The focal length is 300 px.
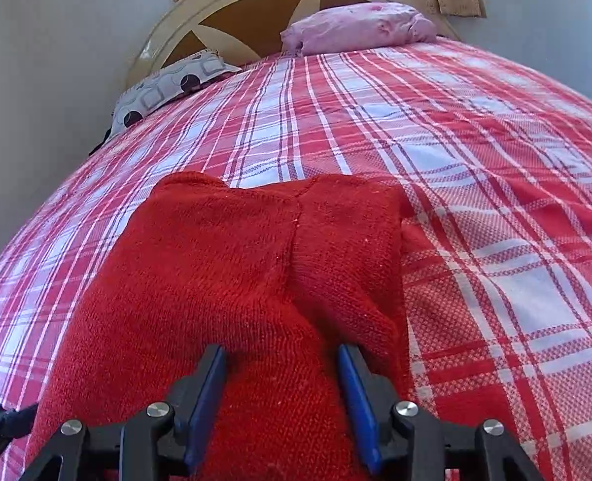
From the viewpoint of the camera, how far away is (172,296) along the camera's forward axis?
0.139 meters

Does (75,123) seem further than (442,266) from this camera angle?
Yes

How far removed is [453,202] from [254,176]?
0.193 metres

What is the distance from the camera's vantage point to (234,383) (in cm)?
10.9

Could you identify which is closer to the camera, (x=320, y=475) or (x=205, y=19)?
(x=320, y=475)

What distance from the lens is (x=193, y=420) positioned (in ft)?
0.225

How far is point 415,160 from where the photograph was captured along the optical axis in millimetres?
252

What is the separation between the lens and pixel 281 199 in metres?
0.193

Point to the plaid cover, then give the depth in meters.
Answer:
(524, 229), 0.164 meters

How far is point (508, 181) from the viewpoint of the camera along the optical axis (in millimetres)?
203

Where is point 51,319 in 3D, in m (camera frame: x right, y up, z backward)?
(-0.258, -0.075, -0.232)

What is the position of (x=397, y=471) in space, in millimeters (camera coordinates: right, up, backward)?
(28, -59, -58)

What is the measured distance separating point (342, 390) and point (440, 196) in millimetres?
167

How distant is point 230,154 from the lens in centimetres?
38.2

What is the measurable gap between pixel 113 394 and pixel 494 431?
0.479 feet

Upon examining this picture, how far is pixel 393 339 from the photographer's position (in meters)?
0.111

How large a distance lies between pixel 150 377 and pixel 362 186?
0.162 m

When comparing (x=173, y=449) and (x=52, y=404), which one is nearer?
(x=173, y=449)
